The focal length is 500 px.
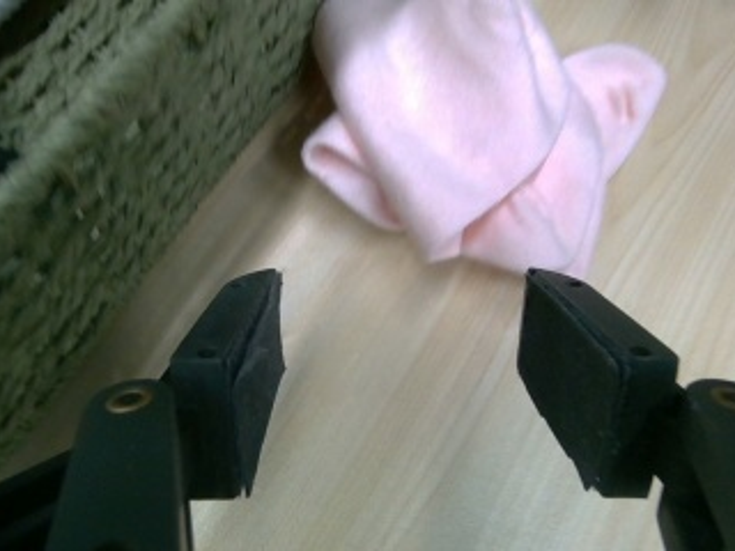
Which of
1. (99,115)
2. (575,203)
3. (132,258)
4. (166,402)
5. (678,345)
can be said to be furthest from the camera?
(678,345)

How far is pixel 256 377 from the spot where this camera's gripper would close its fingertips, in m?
0.041

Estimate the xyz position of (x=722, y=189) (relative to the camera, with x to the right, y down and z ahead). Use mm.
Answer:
(140, -34, 199)

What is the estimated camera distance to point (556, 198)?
15.5cm

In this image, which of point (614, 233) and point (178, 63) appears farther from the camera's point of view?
point (614, 233)

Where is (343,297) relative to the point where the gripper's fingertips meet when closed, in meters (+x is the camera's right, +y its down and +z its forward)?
(-0.014, 0.000, 0.050)

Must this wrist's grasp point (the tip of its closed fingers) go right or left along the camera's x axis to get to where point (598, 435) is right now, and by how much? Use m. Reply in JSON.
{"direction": "right", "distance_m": 0.029}

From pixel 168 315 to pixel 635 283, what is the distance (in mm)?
162

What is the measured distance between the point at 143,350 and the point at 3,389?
1.58 inches

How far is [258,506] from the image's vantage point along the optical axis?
0.146m

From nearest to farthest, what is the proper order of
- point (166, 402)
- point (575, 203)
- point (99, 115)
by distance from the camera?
point (166, 402) < point (99, 115) < point (575, 203)

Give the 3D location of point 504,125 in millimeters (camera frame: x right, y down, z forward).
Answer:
(40, -44, 147)

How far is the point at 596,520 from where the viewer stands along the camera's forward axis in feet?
0.539

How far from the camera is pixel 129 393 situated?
6.8cm

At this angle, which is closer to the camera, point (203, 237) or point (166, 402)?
point (166, 402)

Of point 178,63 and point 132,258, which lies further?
point 132,258

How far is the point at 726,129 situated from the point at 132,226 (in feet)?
0.743

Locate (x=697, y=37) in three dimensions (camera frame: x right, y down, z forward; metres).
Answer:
(0.138, -0.100, 0.212)

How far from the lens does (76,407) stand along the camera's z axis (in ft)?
0.466

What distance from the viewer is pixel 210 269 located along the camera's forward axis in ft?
0.515

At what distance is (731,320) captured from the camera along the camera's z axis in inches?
7.41

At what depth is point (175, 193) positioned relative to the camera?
0.136 m

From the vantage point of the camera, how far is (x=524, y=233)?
150 mm

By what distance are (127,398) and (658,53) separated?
23.3 centimetres

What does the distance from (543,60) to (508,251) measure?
0.060 m

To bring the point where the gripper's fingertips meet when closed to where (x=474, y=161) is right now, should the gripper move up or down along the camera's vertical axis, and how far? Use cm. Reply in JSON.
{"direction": "up", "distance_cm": 4.1}

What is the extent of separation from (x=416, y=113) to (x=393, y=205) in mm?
27
